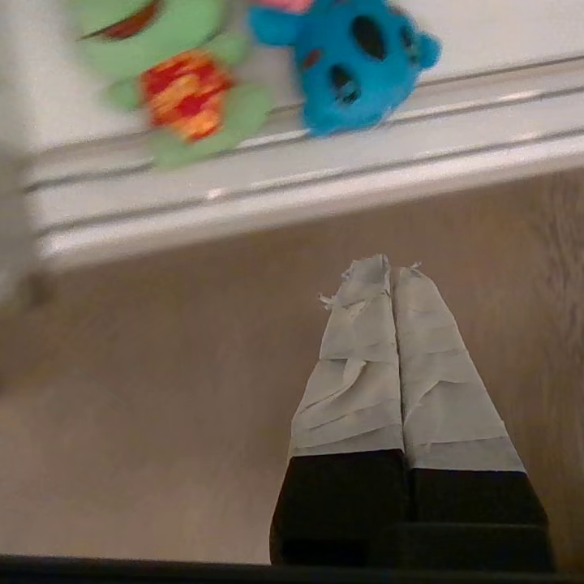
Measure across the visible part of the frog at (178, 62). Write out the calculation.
Physical size ~ 12.4 cm
Opposite edges: (104, 92), (245, 37)
Size in the image = sqrt((245 - 104)**2 + (92 - 37)**2) = 151 px
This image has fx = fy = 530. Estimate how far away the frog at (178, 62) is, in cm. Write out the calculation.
Distance from the camera = focal length * physical size / size in the image = 530 * 12.4 / 151 = 43.5 cm
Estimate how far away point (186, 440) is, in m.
0.585
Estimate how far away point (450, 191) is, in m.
0.599
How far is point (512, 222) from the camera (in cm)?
60.8
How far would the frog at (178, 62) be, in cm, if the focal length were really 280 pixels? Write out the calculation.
Distance from the camera = focal length * physical size / size in the image = 280 * 12.4 / 151 = 23.0 cm
